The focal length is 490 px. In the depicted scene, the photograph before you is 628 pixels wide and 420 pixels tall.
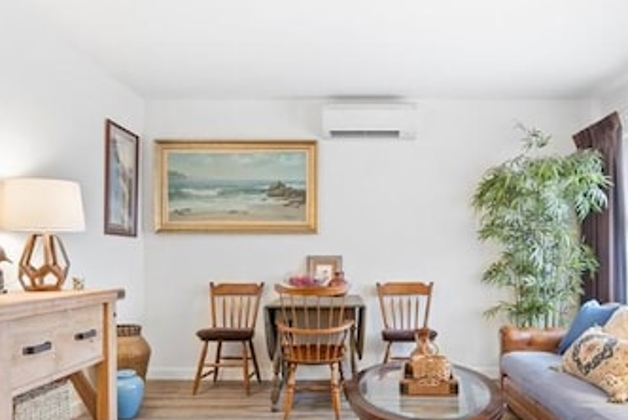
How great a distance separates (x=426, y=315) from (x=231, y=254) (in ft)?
6.05

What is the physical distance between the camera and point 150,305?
14.9ft

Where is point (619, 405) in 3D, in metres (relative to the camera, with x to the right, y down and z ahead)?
(1.40, 0.89, 2.01)

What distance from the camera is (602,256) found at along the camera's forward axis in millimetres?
3677

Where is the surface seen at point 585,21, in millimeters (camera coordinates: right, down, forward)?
(1633, -1108, 2891)

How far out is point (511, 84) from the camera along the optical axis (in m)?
3.97

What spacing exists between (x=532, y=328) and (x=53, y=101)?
11.9ft

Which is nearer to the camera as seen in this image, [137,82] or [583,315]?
[583,315]

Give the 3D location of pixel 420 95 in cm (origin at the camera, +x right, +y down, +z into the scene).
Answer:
(96, -98, 432)

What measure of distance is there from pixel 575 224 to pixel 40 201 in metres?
4.01

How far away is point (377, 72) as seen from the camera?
3.81m

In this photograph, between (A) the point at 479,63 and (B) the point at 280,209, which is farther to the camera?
(B) the point at 280,209

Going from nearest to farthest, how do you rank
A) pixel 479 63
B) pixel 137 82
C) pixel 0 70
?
pixel 0 70 < pixel 479 63 < pixel 137 82

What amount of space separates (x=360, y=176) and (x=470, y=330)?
1.72 metres

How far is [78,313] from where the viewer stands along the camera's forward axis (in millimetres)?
2513

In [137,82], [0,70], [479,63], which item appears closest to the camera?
[0,70]

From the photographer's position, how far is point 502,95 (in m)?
4.27

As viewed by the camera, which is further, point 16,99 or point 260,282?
point 260,282

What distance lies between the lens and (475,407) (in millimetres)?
1959

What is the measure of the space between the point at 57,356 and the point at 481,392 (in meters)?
1.99

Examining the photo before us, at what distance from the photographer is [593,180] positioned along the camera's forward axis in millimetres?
3535

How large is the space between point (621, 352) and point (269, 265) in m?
2.94

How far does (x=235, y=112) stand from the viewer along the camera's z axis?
4.61 metres
